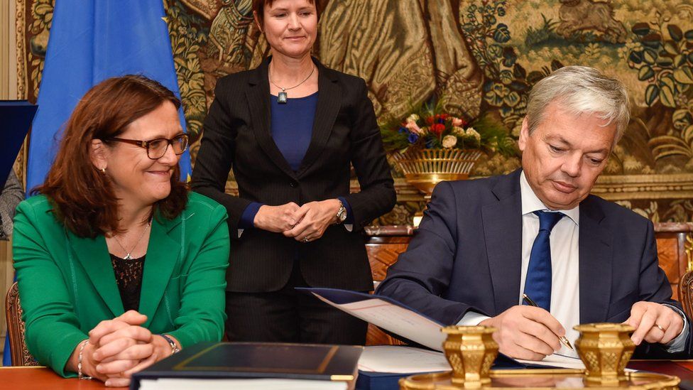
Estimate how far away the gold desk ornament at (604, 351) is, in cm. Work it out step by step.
Endpoints: (604, 323), (604, 386)
Actual size ≈ 9.5 cm
Size in pixels = 386 − 323 = 63 px
Focal length ≈ 760 px
Depth = focal length × actual size / size in pixels = 760 × 9.5 / 63 = 114.6 cm
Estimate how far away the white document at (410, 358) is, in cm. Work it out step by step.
Endpoints: (358, 360), (449, 365)
Actual size ≈ 18.5 cm
Size in pixels = √((449 − 358)² + (365 − 360)²) = 91 px
Depth = focal length × actual size / size in pixels = 760 × 18.5 / 91 = 154.5 cm
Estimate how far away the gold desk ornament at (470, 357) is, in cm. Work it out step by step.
Endpoints: (470, 326), (470, 389)
Actual size ≈ 9.3 cm
Size in pixels = 389 − 326 = 63 px
Depth = focal length × actual size / size in pixels = 760 × 9.3 / 63 = 112.2 cm
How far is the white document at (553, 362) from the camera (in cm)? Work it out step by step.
Endpoints: (514, 359), (583, 363)
Actual size ≈ 14.2 cm
Size in pixels = √((583 − 514)² + (363 − 359)²) = 69 px
Depth = focal length × actual size / size in pixels = 760 × 14.2 / 69 = 156.4 cm
